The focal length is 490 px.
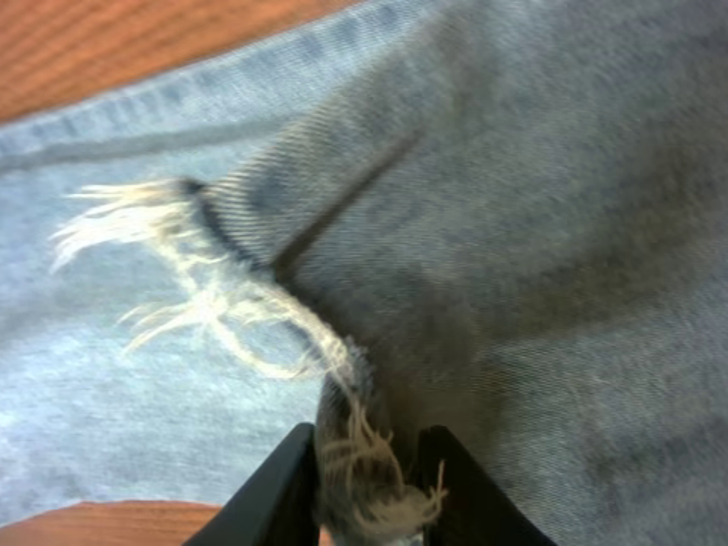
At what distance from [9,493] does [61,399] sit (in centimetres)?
10.5

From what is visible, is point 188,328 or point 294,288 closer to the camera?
point 294,288

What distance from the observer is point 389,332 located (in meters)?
0.167

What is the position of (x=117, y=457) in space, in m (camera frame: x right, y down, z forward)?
(-0.143, 0.107, 0.286)

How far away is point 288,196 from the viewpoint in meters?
0.164

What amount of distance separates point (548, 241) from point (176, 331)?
169mm

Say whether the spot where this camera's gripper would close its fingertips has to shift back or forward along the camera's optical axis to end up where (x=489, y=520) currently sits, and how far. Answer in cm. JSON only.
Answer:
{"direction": "back", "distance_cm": 3.7}

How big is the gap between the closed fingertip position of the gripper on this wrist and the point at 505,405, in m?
0.083

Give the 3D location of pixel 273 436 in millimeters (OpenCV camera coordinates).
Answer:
(-42, 76, 230)

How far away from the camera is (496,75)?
0.459 feet

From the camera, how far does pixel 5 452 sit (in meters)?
0.317

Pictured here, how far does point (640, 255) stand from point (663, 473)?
0.236ft

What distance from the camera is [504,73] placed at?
13.9 centimetres

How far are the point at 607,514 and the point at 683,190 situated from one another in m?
0.108

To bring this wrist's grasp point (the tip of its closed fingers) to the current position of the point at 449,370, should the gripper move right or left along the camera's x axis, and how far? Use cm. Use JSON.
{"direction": "right", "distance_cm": 2.8}

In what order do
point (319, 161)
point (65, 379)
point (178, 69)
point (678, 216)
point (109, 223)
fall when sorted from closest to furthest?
point (678, 216) < point (319, 161) < point (178, 69) < point (109, 223) < point (65, 379)

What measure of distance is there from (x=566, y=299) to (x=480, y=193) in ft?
0.139

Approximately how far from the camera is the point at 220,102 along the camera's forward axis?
0.188 metres

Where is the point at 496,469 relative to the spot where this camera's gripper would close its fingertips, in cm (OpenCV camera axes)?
(4.5, 3.3, 7.3)

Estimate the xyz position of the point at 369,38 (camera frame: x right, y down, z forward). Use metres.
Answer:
(0.002, -0.076, 0.159)

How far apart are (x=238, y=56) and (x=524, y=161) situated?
0.358ft

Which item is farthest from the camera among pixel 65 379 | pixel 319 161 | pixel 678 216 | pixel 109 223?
pixel 65 379

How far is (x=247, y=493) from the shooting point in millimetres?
65

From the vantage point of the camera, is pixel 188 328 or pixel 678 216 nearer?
pixel 678 216

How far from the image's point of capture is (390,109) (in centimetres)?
15.1

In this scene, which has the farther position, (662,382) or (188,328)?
(188,328)

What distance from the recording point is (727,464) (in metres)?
0.150
